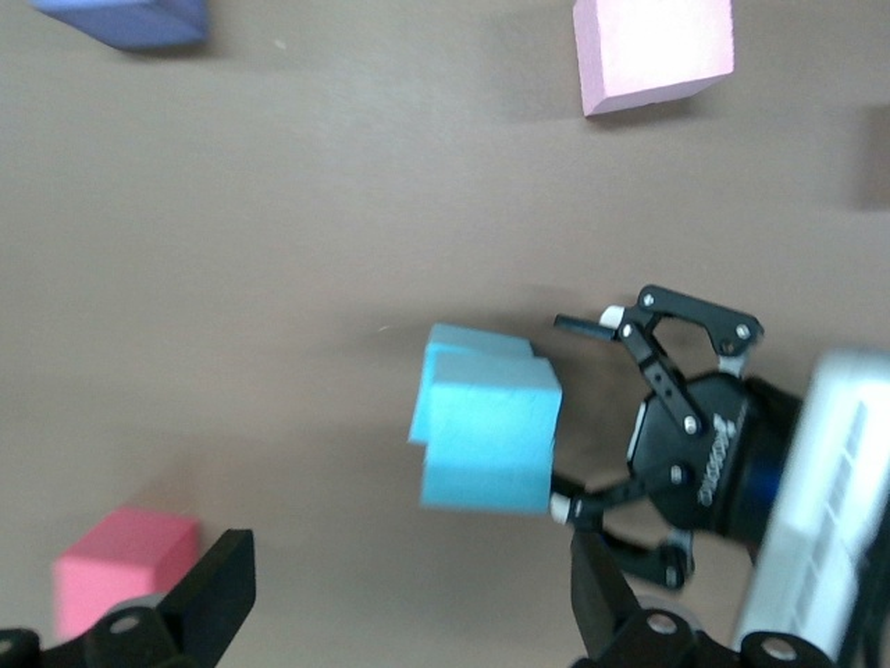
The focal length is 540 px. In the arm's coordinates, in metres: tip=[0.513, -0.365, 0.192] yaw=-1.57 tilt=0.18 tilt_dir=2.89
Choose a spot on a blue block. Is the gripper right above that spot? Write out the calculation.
Blue block: pixel (121, 24)
Spot straight below the gripper: (434, 430)
Error right in the image ≈ -0.166 m
Error up in the image ≈ 0.193 m
Image right, in the arm's axes = (cos(yaw), sin(yaw)) = (cos(-1.57), sin(-1.57)) = (0.001, -1.000)
Image up, in the arm's axes = (-sin(yaw), cos(yaw)) = (1.000, 0.001)
Move = error right * image right + error up * image up = -0.166 * (0.001, -1.000) + 0.193 * (1.000, 0.001) = (0.193, 0.166) m
New position = tip + move = (0.513, -0.365) + (0.193, 0.166) = (0.706, -0.199) m
Distance to move = sqrt(0.193^2 + 0.166^2) = 0.255 m
Lined up (within 0.02 m)? 0.255 >= 0.02, so no
